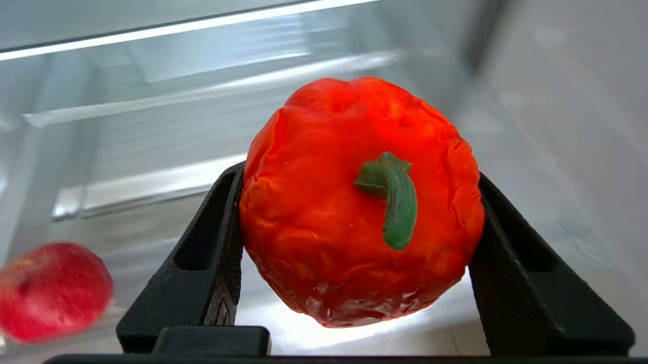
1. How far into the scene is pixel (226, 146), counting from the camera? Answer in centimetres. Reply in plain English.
From the viewpoint of this photo, pixel (226, 146) is 39.0 cm away.
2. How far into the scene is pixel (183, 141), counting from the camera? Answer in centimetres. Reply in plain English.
From the viewpoint of this photo, pixel (183, 141) is 39.3 cm away.
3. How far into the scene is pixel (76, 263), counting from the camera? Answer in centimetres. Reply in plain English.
From the viewpoint of this photo, pixel (76, 263) is 27.6 cm away.
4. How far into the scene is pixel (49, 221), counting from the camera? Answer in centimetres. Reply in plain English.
From the viewpoint of this photo, pixel (49, 221) is 40.4 cm away.
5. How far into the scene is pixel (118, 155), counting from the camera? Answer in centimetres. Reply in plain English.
From the viewpoint of this photo, pixel (118, 155) is 38.9 cm away.
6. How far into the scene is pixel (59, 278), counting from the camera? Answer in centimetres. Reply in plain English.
From the viewpoint of this photo, pixel (59, 278) is 26.4 cm away.
